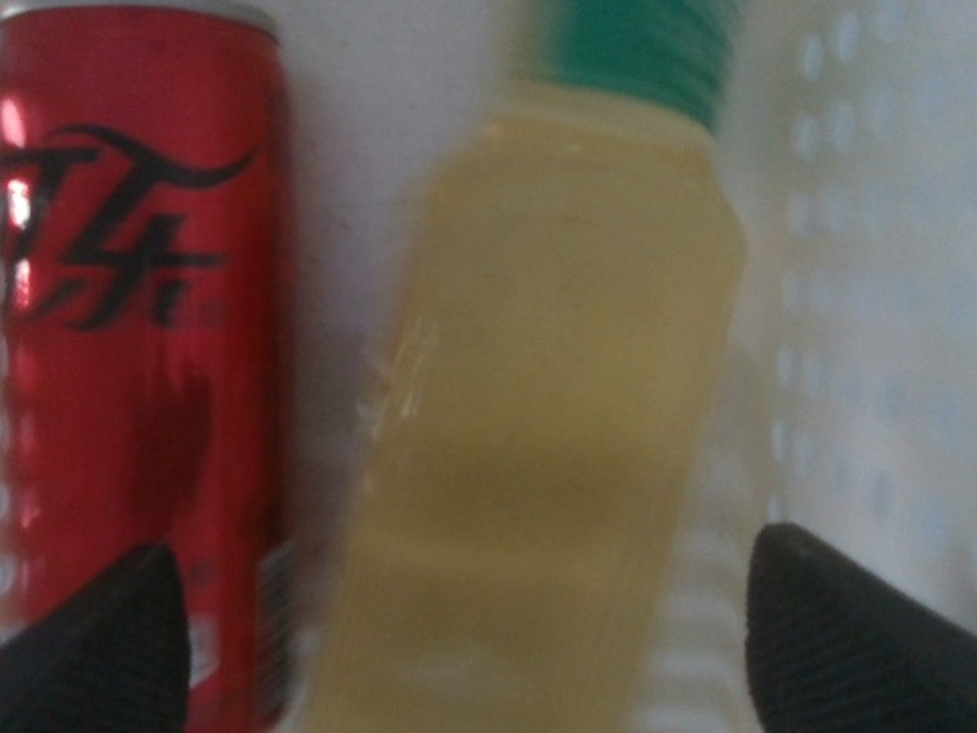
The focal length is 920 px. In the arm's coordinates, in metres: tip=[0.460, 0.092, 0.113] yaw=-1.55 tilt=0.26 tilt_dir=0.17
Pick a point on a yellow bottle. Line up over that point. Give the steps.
Yellow bottle: pixel (548, 426)
Going straight down, the gripper lands at: (470, 503)
Gap right in the image ~ 0.014 m
Gap up in the image ~ 0.014 m
Image right, in the arm's axes = (cos(yaw), sin(yaw)) = (cos(-1.55), sin(-1.55)) = (0.021, -1.000)
Image up, in the arm's axes = (-sin(yaw), cos(yaw)) = (1.000, 0.021)
Move = gap right * image right + gap up * image up = 0.014 * (0.021, -1.000) + 0.014 * (1.000, 0.021) = (0.014, -0.014) m
Target = tip + move = (0.460, 0.092) + (0.014, -0.014) = (0.474, 0.078) m
Distance to move = sqrt(0.014**2 + (-0.014)**2) = 0.01980 m
Already lined up (within 0.02 m)? 0.01980 < 0.02, so yes
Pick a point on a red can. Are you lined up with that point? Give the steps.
Red can: pixel (143, 349)
Going straight down, the gripper lands at: (470, 503)
Gap right in the image ~ -0.058 m
Gap up in the image ~ 0.030 m
Image right, in the arm's axes = (cos(yaw), sin(yaw)) = (cos(-1.55), sin(-1.55)) = (0.021, -1.000)
Image up, in the arm's axes = (-sin(yaw), cos(yaw)) = (1.000, 0.021)
Move = gap right * image right + gap up * image up = -0.058 * (0.021, -1.000) + 0.030 * (1.000, 0.021) = (0.029, 0.059) m
Target = tip + move = (0.460, 0.092) + (0.029, 0.059) = (0.489, 0.151) m
Distance to move = sqrt(0.029**2 + 0.059**2) = 0.066 m
Lined up (within 0.02 m)? 0.066 >= 0.02, so no
